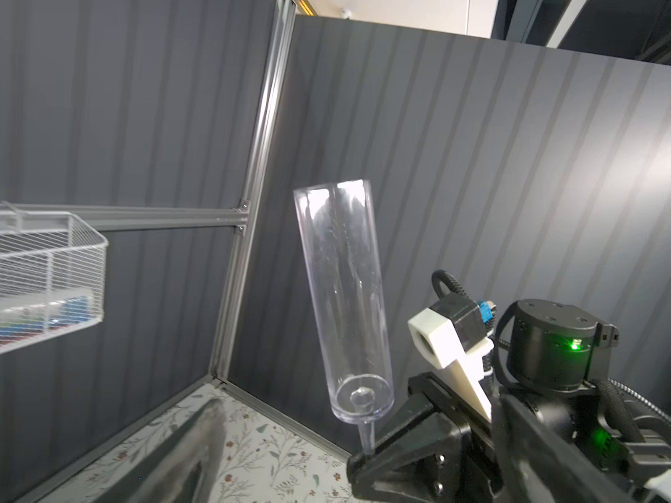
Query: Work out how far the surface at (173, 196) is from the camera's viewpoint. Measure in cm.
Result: 59.4 cm
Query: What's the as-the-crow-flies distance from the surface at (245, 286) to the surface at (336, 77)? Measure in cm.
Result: 56.5 cm
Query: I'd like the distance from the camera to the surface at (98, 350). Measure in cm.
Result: 56.5 cm
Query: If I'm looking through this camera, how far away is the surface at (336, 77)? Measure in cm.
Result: 66.0 cm
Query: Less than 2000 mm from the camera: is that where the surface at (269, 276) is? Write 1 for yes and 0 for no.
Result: 1
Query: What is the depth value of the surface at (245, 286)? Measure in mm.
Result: 834 mm
